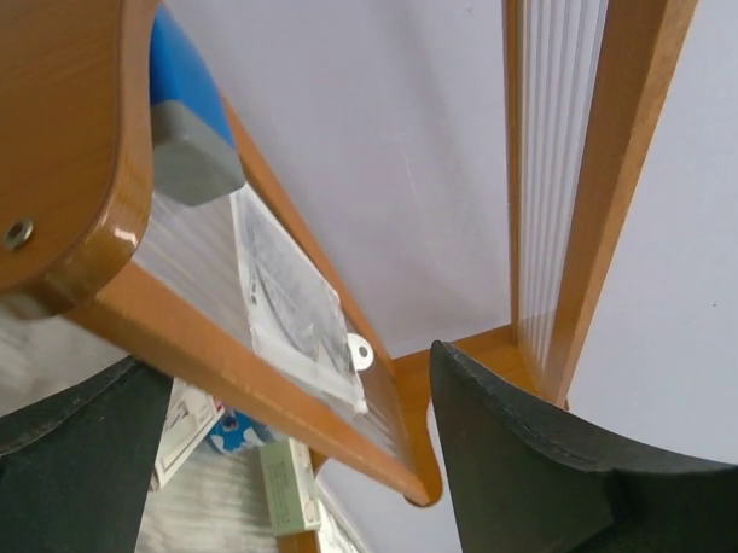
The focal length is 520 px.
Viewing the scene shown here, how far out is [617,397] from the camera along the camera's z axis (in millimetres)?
648

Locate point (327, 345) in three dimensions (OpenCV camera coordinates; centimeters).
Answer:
(-2.2, 3.7, 27.8)

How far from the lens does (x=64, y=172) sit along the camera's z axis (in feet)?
0.311

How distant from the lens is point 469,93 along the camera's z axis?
0.414 metres

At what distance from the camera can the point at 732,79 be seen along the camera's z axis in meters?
0.429

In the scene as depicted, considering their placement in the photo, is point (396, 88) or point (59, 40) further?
point (396, 88)

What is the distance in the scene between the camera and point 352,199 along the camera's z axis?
46.0 cm

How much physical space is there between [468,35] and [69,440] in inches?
15.30

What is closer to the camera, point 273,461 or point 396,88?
point 396,88

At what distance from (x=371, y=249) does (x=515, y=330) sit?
17.3cm

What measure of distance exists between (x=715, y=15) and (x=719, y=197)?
161 millimetres

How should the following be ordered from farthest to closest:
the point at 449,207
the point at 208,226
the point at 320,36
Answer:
the point at 449,207 > the point at 320,36 > the point at 208,226

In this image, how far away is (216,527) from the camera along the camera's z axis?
406 millimetres

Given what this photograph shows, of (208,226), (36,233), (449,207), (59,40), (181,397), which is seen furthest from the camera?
(449,207)

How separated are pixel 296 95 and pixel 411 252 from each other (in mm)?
179

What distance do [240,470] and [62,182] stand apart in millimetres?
436

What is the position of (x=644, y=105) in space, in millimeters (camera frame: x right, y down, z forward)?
(108, -67, 216)

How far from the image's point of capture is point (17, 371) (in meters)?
0.263

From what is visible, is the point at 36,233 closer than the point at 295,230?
Yes

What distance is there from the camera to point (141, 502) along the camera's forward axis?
114mm

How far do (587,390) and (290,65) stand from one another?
49.6cm

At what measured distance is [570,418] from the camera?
0.305 feet

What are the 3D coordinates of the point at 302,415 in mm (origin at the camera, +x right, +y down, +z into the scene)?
(-26, 53, 197)
